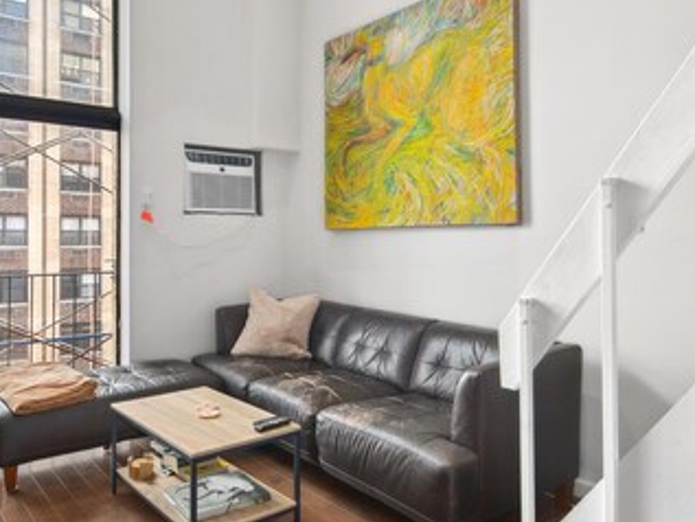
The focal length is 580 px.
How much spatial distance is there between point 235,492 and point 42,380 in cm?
117

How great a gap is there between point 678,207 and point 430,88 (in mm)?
1463

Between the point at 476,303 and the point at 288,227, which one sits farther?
the point at 288,227

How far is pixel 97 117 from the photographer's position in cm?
365

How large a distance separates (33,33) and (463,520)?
3.60 meters

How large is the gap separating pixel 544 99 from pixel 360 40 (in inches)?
56.1

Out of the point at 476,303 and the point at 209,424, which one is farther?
the point at 476,303

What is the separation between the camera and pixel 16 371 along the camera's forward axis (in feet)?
9.60

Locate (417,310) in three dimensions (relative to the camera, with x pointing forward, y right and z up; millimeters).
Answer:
(3635, 403, -301)

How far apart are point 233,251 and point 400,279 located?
1296 millimetres

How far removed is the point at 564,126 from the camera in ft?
9.62

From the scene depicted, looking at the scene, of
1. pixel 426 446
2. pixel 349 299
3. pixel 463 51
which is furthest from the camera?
pixel 349 299

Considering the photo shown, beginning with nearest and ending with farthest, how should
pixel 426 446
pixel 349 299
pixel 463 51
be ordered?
1. pixel 426 446
2. pixel 463 51
3. pixel 349 299

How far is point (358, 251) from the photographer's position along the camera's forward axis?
400 centimetres

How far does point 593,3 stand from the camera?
2.82 meters

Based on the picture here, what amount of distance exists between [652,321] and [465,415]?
3.15 feet

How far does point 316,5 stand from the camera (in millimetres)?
4272

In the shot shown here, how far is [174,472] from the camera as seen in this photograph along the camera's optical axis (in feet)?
8.49

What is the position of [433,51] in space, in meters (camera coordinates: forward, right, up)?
(3.42, 0.47, 1.21)

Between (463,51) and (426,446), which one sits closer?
(426,446)

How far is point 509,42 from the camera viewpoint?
3.05 m

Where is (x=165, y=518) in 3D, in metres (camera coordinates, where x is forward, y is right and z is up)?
(2.38, -0.78, -1.09)

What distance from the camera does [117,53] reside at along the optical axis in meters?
3.76
